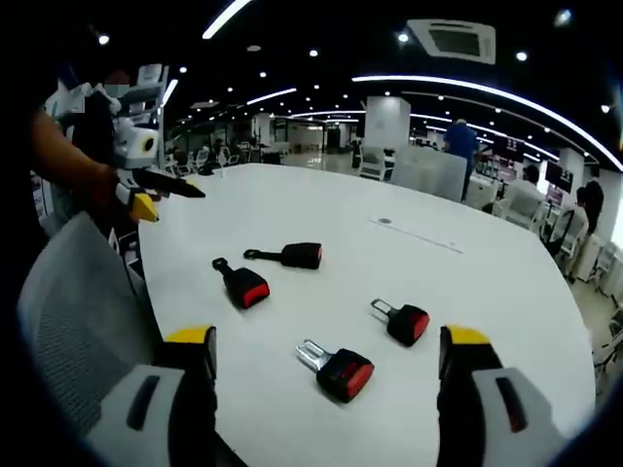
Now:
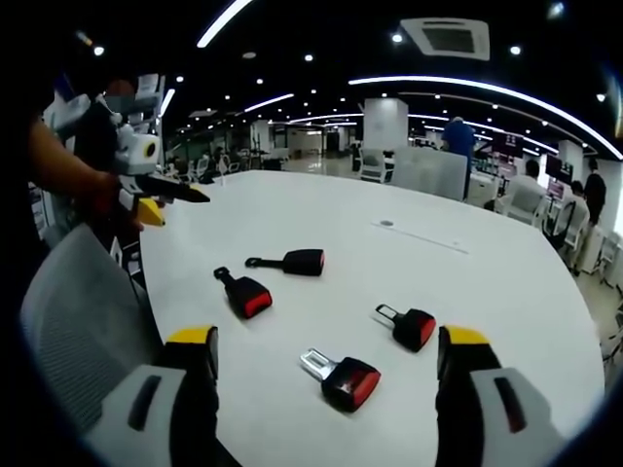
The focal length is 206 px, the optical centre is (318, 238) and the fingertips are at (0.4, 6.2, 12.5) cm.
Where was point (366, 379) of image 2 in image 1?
[360, 371]
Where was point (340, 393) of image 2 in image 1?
[335, 383]
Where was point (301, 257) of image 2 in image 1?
[299, 250]
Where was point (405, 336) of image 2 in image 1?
[399, 330]
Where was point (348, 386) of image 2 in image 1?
[342, 377]
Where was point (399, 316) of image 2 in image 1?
[393, 311]
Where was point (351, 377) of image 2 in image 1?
[346, 369]
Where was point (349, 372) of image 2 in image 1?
[344, 363]
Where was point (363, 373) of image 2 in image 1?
[357, 364]
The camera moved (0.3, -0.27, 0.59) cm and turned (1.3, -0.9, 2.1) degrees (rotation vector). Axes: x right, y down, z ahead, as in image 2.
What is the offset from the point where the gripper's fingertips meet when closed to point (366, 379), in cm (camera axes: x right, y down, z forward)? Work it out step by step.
Match in image 1: (360, 371)
Lens distortion: too large to triangulate
Depth by eye ≈ 16.1 cm
Right of the camera ≈ 4.6 cm
Down from the camera ≈ 13.6 cm
Offset = (right, down, depth) - fingertips = (4.6, 13.6, 16.1) - (0.4, 6.2, 12.5) = (4.2, 7.4, 3.6) cm
Would the fingertips close on that exact spot? no
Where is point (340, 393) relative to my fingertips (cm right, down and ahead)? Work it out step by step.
Match in image 1: (335, 383)
Lens distortion: too large to triangulate
Depth by eye ≈ 15.2 cm
Right of the camera ≈ 2.1 cm
Down from the camera ≈ 14.4 cm
Offset = (right, down, depth) - fingertips = (2.1, 14.4, 15.2) - (0.4, 6.2, 12.5) = (1.7, 8.2, 2.7) cm
Would the fingertips close on that exact spot? no
